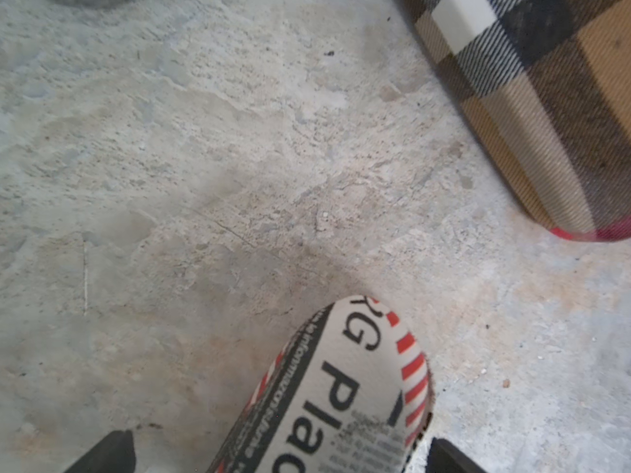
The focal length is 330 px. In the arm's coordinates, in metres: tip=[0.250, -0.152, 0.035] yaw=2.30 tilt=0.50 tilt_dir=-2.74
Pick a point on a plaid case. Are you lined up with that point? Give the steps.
Plaid case: at (561, 39)
Going straight down, the gripper lands at: (283, 440)
Gap right in the picture ≈ 0.087 m
Gap up in the picture ≈ 0.114 m
Picture right, in the arm's axes = (cos(yaw), sin(yaw)) = (cos(2.30), sin(2.30)) = (-0.666, 0.746)
Picture up, in the arm's axes = (-sin(yaw), cos(yaw)) = (-0.746, -0.666)
Move = gap right × picture right + gap up × picture up = 0.087 × (-0.666, 0.746) + 0.114 × (-0.746, -0.666) = (-0.143, -0.011) m
Goal = tip + move = (0.250, -0.152) + (-0.143, -0.011) = (0.107, -0.163) m
Length of the move = √((-0.143)² + (-0.011)²) = 0.143 m
Lined up (within 0.02 m)? 0.143 ≥ 0.02, so no
